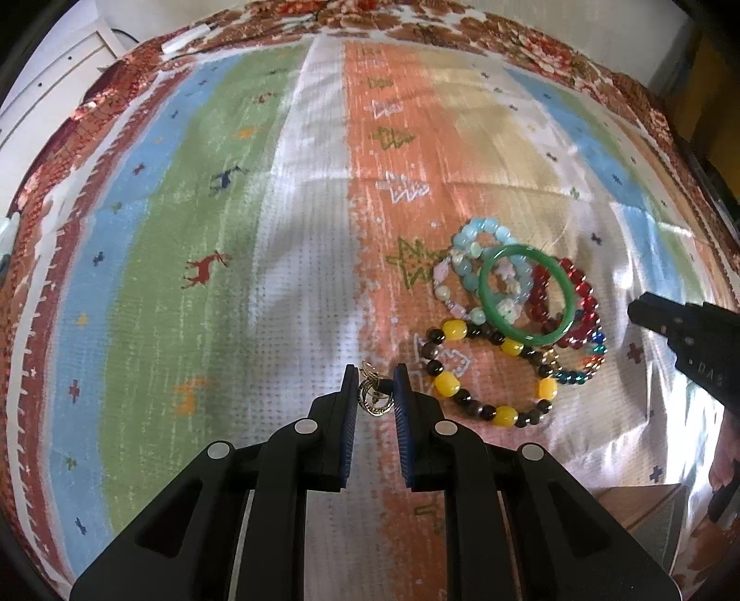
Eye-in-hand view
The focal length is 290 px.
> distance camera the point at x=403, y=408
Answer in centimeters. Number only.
8.8
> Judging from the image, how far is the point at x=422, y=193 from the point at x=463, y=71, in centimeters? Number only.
33.2
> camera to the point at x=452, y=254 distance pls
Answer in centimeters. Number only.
18.2
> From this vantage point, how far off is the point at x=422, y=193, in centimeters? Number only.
20.6
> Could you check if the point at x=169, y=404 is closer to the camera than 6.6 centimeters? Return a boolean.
False
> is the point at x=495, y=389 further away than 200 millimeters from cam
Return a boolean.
False
